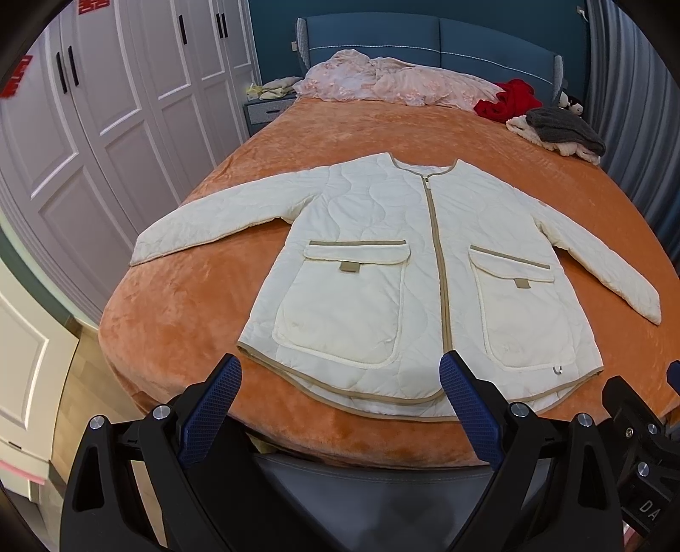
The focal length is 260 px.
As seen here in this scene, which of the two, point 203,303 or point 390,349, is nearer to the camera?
point 390,349

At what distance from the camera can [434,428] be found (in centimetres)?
25.8

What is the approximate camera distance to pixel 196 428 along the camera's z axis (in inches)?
2.73

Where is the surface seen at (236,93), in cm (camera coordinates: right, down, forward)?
(-75.9, -140.0, 141.5)

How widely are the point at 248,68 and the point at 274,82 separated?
1.054ft

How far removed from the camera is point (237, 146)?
5.334 ft

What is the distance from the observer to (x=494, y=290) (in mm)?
345

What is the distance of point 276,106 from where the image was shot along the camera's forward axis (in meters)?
1.512

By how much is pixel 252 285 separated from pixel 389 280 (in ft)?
0.687

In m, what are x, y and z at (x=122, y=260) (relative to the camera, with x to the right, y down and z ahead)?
(-0.989, -0.120, 0.881)

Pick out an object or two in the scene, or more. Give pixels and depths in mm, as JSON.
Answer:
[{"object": "pink quilt", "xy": [383, 81], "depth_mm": 1074}, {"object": "cream quilted jacket", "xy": [383, 238], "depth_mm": 429}, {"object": "orange bedspread", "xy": [204, 297], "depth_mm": 383}]

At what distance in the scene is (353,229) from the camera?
0.445 meters

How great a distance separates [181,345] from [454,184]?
0.618m

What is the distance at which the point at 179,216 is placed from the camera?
1.685 feet

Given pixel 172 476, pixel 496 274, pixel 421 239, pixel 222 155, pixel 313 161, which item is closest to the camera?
pixel 172 476

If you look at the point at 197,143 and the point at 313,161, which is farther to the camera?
the point at 197,143

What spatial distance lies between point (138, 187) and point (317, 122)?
87.1 cm

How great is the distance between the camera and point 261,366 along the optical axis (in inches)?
12.44
